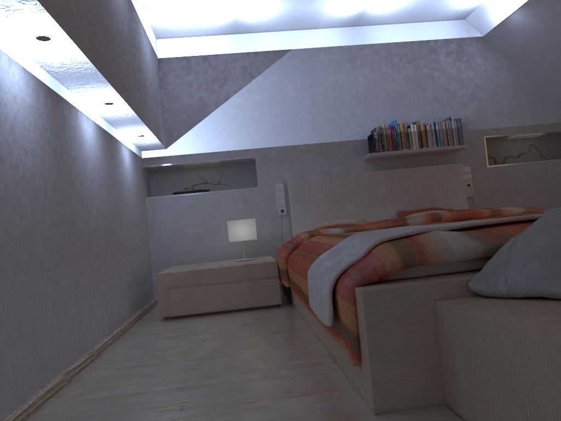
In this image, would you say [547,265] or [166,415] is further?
[166,415]

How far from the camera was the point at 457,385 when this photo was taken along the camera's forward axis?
132 centimetres

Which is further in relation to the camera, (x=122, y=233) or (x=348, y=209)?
(x=348, y=209)

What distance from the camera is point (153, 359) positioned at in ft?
7.57

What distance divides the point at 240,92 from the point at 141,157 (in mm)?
1072

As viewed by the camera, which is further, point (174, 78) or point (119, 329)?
point (174, 78)

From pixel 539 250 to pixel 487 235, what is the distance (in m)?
0.23

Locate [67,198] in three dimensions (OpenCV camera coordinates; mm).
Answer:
(-1017, -56, 2315)

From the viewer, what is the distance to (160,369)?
2.13 m

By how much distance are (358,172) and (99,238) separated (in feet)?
8.01

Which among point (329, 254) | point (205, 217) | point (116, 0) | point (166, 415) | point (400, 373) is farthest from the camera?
point (205, 217)

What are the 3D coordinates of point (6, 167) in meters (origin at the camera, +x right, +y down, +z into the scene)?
(-0.97, -0.15, 1.73)

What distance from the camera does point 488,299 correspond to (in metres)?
1.37

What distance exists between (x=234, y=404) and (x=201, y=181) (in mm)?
3288

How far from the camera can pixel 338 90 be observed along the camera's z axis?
455 centimetres

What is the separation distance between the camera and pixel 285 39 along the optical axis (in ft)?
14.8

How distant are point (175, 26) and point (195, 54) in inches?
13.2

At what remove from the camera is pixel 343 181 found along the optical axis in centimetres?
441

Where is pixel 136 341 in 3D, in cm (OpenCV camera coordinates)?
(-82, 75, 277)

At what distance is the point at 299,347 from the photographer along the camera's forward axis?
7.42 ft

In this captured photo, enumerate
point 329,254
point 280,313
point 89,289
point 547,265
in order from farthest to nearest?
1. point 280,313
2. point 89,289
3. point 329,254
4. point 547,265

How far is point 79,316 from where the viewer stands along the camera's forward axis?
2.33 meters

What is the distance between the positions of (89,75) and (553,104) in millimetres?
4321
